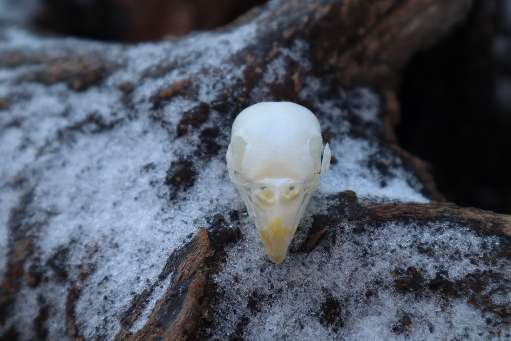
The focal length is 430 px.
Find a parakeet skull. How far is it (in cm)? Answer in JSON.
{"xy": [276, 168], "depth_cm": 6.0}
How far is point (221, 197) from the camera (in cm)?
7.2
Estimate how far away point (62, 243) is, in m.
0.076
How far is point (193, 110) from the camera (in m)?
0.080
